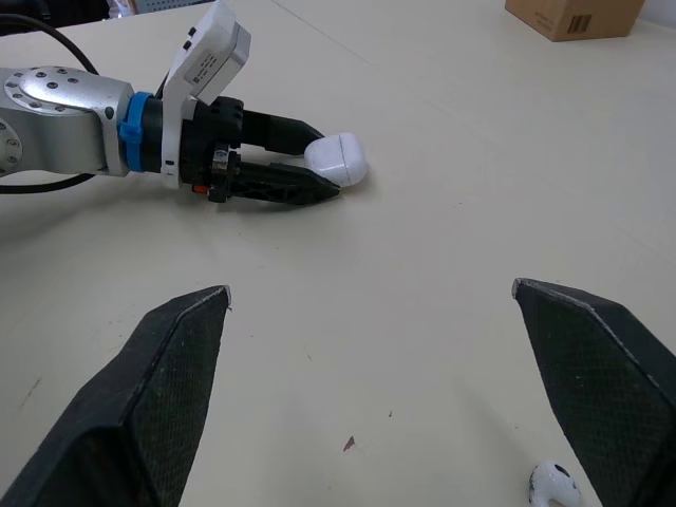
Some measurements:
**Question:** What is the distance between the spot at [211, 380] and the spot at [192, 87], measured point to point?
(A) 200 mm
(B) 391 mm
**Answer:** A

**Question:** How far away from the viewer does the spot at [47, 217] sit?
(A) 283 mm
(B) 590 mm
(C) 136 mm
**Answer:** A

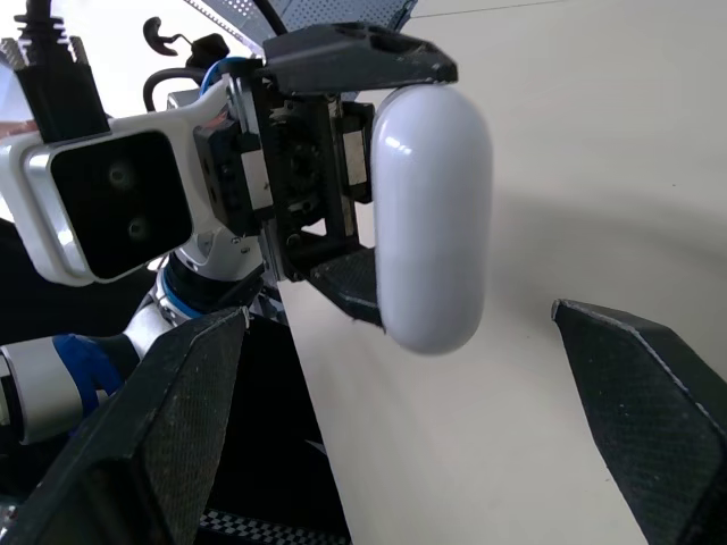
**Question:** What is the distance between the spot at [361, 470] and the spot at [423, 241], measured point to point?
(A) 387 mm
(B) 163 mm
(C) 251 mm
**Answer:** C

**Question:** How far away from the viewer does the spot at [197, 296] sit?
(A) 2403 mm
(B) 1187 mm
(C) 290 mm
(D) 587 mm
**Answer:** C

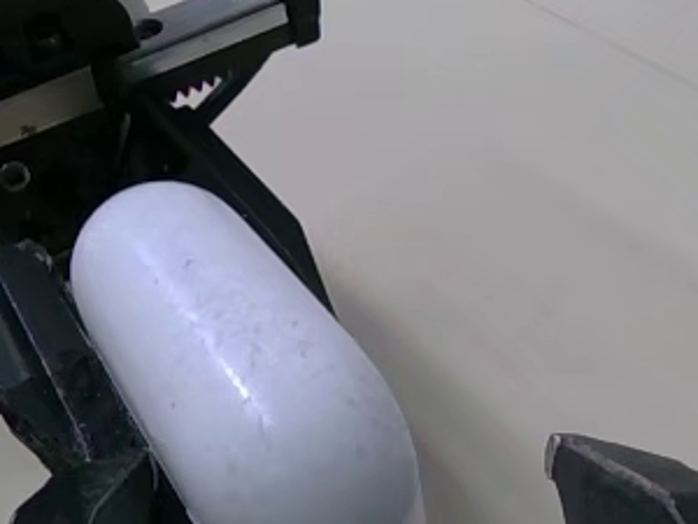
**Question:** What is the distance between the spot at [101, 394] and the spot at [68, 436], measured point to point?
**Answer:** 6 mm

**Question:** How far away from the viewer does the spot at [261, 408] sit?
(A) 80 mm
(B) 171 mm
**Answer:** A

